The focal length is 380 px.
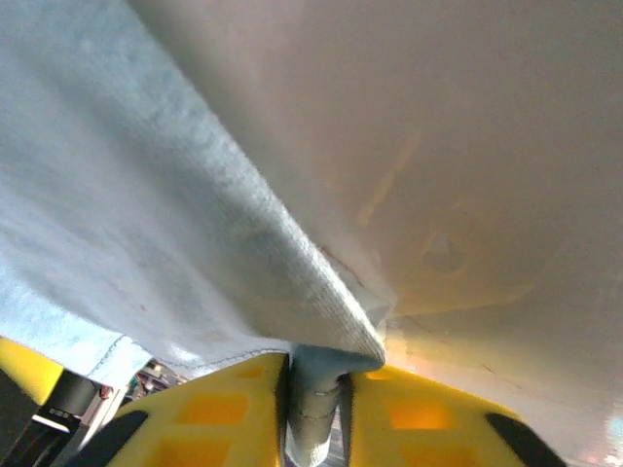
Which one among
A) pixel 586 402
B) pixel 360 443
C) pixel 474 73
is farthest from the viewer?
pixel 586 402

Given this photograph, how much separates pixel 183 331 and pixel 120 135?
0.236 ft

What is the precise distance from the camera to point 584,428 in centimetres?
9.4

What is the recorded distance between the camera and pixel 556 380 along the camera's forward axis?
7.6cm

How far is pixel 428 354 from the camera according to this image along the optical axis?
0.09m

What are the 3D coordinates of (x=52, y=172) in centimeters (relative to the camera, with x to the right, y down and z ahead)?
(-5.1, -1.2, 7.5)

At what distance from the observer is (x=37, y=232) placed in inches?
3.84

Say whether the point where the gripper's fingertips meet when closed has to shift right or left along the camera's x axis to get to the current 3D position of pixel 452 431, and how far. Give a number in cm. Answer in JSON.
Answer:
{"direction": "right", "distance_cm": 2.0}

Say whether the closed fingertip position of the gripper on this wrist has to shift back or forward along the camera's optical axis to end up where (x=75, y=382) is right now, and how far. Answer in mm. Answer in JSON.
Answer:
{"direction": "forward", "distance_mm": 298}

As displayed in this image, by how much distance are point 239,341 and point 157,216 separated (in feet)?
0.14

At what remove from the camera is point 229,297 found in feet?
0.28

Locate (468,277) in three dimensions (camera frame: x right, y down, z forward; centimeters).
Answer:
(2.4, 0.7, 5.6)

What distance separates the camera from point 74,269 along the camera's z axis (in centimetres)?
10.7

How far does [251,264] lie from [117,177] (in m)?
0.03

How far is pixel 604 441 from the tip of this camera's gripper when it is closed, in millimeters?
77

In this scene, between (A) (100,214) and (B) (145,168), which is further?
(A) (100,214)

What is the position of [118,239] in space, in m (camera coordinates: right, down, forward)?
(-0.045, 0.001, 0.088)

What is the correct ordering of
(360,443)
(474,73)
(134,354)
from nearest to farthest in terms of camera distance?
(474,73)
(360,443)
(134,354)

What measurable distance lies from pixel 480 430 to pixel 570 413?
4.8 centimetres

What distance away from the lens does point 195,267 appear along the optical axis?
82mm

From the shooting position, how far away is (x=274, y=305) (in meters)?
0.08

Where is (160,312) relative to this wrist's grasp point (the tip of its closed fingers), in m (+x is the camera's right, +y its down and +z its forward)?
(-0.045, -0.010, 0.017)

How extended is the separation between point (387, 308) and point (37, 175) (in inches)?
2.99

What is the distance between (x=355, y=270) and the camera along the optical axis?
0.216 feet

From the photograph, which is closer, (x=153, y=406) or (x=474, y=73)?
(x=474, y=73)

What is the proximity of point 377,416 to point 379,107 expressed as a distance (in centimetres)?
4.9

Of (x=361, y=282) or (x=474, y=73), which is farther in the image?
(x=361, y=282)
